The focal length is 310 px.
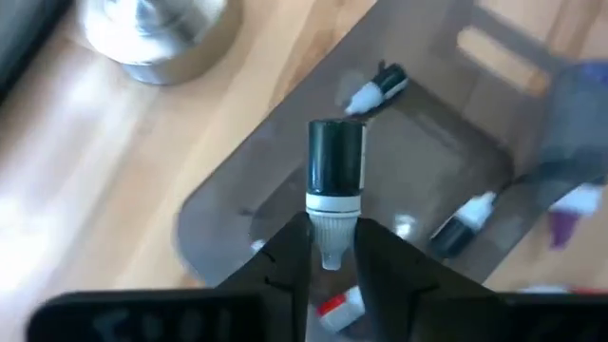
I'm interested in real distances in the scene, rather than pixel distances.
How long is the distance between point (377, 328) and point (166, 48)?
0.240 meters

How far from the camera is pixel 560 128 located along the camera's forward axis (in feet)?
0.619

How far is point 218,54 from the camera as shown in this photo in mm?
258

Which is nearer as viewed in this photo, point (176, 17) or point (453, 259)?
point (453, 259)

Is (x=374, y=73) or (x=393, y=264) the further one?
(x=374, y=73)

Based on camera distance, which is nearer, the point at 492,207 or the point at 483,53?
the point at 492,207

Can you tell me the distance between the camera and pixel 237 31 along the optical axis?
26.3 cm

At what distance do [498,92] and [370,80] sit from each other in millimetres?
94

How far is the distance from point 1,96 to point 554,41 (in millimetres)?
468

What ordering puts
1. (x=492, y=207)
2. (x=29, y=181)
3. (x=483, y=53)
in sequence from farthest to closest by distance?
(x=29, y=181)
(x=483, y=53)
(x=492, y=207)

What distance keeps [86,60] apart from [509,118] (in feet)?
1.176

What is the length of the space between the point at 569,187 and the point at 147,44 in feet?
0.993

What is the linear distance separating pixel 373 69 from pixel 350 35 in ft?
0.119

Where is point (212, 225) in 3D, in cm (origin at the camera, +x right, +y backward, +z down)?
(-7.2, -23.4, 3.9)

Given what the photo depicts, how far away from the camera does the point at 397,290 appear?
7.1 centimetres

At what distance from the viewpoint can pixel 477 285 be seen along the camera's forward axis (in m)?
0.061

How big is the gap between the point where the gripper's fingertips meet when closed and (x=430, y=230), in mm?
129

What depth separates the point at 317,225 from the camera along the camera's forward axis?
0.098 metres

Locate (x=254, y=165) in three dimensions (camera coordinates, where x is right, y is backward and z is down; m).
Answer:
(-0.041, -0.238, -0.006)

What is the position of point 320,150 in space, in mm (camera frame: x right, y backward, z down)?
(4, -97, -7)

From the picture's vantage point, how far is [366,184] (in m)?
0.224

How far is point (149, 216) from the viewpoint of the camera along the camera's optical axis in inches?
9.53

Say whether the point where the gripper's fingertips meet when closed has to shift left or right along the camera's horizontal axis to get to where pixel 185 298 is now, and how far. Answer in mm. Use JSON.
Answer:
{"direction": "left", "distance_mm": 24}

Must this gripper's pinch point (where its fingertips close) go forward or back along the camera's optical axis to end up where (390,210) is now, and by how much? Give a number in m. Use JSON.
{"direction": "forward", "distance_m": 0.109}

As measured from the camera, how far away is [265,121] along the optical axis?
0.244 metres

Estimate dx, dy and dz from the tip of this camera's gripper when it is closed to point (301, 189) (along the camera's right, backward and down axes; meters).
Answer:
(-0.014, -0.119, -0.007)

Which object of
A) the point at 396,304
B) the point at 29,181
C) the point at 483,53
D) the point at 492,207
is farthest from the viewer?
the point at 29,181
